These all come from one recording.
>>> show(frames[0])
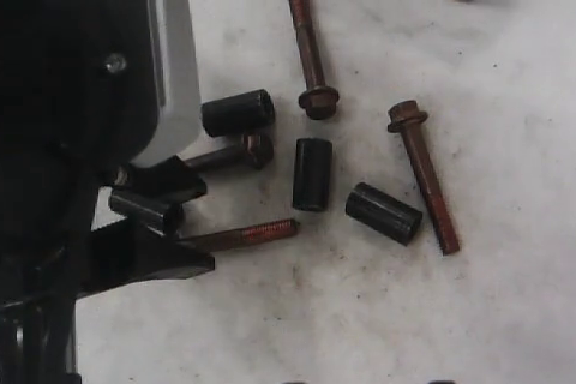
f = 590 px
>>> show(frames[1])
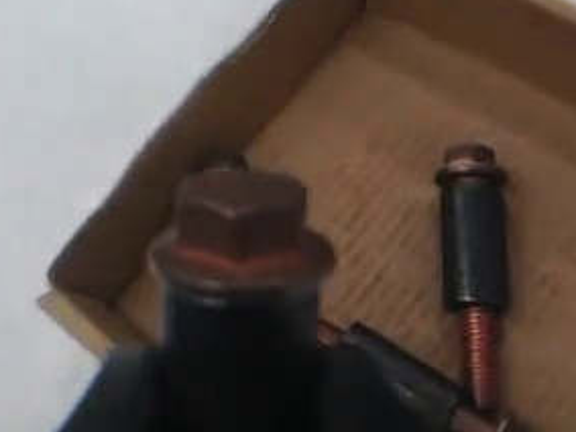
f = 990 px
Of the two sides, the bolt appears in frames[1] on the right.
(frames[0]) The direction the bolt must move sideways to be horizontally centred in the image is left.
